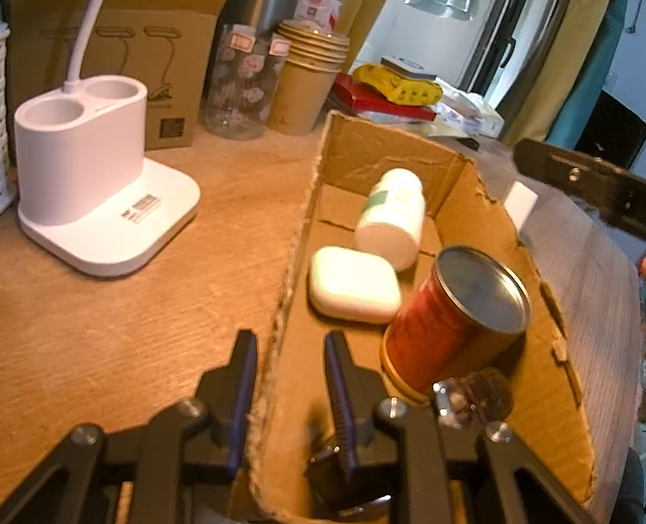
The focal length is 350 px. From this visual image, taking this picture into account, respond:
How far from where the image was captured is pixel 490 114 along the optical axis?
626 millimetres

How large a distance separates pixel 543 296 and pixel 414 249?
85 mm

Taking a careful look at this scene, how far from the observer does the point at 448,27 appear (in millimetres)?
1595

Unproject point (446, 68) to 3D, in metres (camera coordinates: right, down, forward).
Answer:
(0.777, -1.153, 1.799)

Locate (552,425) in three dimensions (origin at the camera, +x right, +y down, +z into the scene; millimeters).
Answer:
(98, 68, 112)

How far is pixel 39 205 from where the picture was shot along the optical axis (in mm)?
139

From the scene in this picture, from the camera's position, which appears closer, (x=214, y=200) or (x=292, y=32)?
(x=214, y=200)

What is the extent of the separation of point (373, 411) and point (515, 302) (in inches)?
4.01

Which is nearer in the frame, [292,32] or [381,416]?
[381,416]

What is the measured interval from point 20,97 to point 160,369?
0.682 feet

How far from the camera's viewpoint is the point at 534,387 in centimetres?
13.3

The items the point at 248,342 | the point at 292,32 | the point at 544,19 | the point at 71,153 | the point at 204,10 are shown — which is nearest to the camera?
the point at 248,342

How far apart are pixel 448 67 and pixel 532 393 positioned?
2.164 m

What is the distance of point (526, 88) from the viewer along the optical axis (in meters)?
0.980

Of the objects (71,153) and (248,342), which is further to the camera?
(71,153)

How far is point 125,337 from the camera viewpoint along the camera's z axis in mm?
140

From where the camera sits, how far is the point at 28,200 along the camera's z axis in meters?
0.137

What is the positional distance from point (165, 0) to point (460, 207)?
0.873ft

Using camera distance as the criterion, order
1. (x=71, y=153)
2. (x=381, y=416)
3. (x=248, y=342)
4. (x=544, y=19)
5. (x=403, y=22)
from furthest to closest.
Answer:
(x=403, y=22), (x=544, y=19), (x=71, y=153), (x=248, y=342), (x=381, y=416)

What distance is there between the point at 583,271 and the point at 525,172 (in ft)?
1.128

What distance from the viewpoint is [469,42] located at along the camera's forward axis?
1.523 metres

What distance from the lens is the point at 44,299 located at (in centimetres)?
13.3

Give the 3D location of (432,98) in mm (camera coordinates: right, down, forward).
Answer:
(176, -253, 489)
